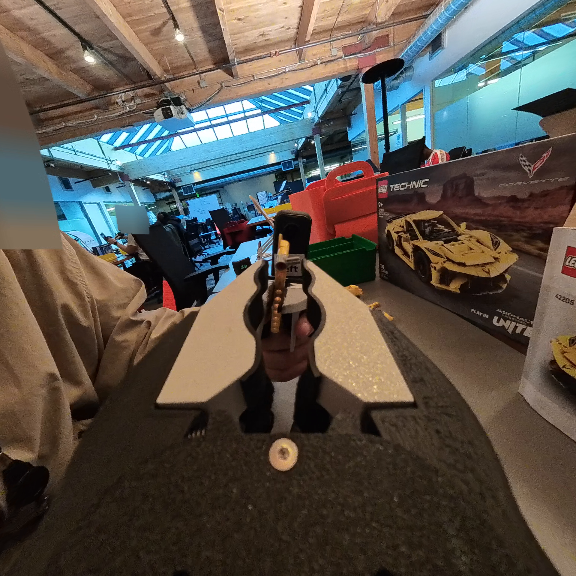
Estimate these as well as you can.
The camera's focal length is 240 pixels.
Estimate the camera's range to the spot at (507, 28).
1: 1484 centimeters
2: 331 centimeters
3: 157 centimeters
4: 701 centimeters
2
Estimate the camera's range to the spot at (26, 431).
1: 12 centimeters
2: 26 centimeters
2
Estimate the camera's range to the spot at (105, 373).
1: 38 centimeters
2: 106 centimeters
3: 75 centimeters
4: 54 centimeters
1
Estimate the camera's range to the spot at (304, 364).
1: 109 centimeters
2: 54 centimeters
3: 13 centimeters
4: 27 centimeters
4
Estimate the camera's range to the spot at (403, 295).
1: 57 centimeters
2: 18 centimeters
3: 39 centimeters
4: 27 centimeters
1
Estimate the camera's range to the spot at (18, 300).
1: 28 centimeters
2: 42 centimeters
1
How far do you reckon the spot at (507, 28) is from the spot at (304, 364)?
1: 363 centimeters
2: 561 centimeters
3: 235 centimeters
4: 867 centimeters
2
